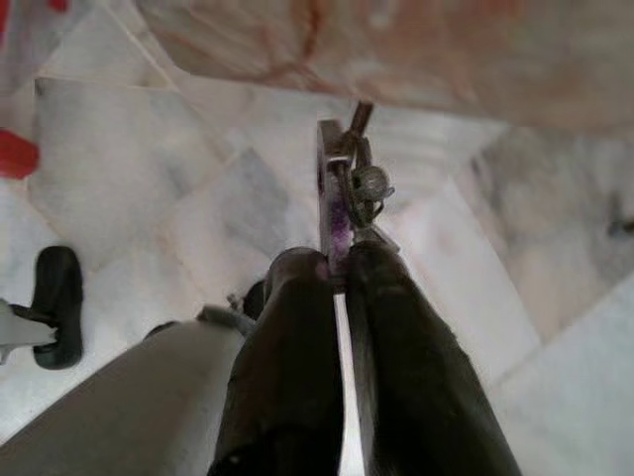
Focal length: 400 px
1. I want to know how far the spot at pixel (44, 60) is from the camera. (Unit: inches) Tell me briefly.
Relative to the camera, the spot at pixel (44, 60) sits at a depth of 26.1in.
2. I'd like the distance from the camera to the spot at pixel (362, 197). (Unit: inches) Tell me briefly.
Looking through the camera, the spot at pixel (362, 197) is about 3.8in away.
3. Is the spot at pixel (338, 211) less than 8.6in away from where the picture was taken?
Yes.
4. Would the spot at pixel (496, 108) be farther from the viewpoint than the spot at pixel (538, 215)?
No.
